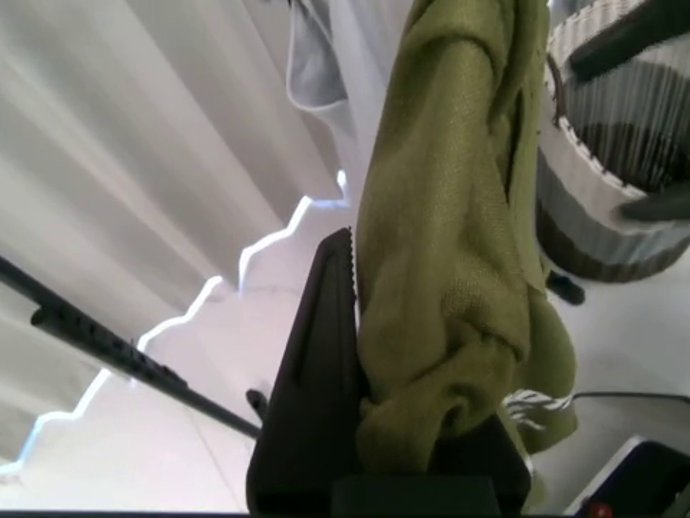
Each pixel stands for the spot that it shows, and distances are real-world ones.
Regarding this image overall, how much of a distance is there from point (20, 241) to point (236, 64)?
655 millimetres

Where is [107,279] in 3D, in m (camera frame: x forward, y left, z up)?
(1.228, 0.647, -0.057)

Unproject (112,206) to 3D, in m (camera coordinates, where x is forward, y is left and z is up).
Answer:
(1.124, 0.577, 0.130)

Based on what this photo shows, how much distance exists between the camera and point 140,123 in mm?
1049

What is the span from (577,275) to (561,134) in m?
0.45

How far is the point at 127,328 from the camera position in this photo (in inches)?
53.43

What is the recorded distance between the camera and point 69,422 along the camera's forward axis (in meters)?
1.32

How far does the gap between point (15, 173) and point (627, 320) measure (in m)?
1.37

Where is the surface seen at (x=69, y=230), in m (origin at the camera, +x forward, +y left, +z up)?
(1.088, 0.668, 0.068)

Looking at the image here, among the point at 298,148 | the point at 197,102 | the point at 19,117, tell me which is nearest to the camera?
the point at 19,117

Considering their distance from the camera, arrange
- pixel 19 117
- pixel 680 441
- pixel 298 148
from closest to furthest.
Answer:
pixel 680 441 < pixel 19 117 < pixel 298 148

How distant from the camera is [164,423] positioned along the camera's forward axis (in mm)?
1243

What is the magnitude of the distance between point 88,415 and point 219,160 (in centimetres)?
84.2

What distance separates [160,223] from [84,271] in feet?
0.76

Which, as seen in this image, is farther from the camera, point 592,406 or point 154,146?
point 154,146

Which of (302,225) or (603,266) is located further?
(302,225)

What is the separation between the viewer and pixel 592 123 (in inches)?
46.26

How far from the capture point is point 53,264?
1119mm

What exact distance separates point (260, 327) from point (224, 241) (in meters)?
0.28

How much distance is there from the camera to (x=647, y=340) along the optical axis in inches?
40.66

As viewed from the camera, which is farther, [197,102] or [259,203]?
[259,203]

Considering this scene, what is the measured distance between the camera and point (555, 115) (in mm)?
813

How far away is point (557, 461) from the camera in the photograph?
0.72 metres
